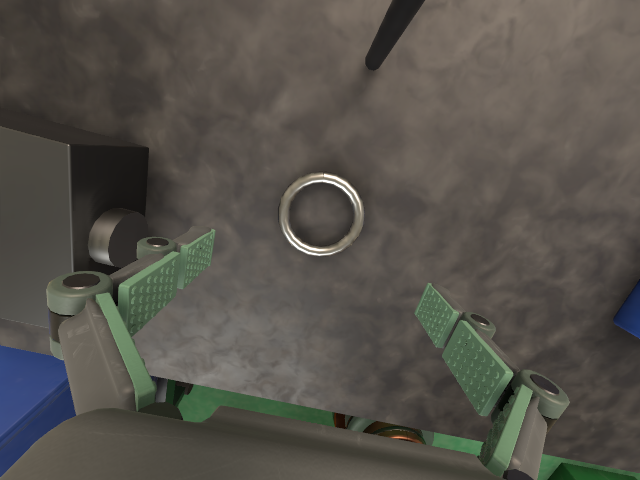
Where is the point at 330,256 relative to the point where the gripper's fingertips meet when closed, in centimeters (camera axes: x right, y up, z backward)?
(1.5, -0.2, -20.2)

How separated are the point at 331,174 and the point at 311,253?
10.7 centimetres

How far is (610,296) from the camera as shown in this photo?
0.390 metres

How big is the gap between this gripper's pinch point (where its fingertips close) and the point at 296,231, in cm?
19.6

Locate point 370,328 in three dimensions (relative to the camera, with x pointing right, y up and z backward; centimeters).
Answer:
(7.9, -13.9, -40.8)

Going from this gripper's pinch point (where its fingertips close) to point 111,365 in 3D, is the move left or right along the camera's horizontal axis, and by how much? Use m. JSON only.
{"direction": "left", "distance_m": 0.050}

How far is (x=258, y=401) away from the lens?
5.019 ft

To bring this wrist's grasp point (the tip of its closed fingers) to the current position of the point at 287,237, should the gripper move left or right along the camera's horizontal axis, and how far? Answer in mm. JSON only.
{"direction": "left", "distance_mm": 43}

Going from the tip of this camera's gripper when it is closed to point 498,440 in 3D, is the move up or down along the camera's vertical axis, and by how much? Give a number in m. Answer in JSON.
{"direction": "down", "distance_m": 0.033}

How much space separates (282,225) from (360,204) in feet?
0.343

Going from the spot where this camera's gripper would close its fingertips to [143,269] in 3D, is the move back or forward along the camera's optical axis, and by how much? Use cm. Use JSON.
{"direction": "back", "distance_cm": 6.8}

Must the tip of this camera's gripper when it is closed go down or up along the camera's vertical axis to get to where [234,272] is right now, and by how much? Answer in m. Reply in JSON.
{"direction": "down", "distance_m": 0.026}

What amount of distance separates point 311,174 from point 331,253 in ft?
0.352

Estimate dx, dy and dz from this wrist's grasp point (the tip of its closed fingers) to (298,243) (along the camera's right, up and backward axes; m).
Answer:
(-0.029, 0.017, -0.179)

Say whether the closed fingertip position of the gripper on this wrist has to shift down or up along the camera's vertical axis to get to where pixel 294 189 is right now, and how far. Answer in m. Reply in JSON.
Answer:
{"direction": "up", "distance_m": 0.085}

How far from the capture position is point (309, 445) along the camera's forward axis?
0.042 metres

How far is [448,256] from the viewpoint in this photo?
370 mm

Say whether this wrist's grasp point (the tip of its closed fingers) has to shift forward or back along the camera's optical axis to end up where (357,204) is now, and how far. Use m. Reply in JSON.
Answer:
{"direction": "forward", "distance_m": 0.162}

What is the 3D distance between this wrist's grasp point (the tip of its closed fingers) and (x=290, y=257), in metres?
0.206

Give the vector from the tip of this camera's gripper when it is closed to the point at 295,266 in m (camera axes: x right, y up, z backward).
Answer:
(-0.036, -0.017, -0.206)
